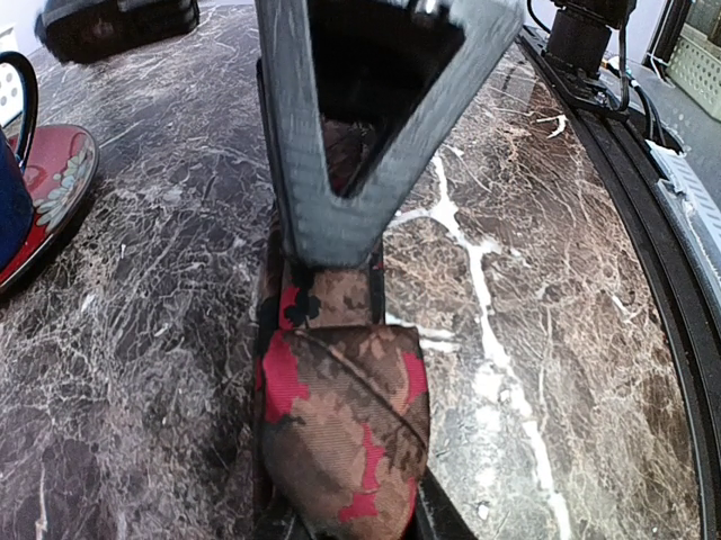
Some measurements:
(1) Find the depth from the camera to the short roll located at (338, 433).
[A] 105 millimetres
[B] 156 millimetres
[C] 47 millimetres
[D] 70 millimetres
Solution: D
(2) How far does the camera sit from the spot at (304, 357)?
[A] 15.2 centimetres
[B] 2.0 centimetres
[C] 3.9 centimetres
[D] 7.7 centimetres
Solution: D
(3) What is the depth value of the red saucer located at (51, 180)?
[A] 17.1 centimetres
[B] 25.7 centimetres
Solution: A
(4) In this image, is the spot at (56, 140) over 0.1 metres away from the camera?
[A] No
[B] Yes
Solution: B
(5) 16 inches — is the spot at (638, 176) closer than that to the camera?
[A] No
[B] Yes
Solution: B
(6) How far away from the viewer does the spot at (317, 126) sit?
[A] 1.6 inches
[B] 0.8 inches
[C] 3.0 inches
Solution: C
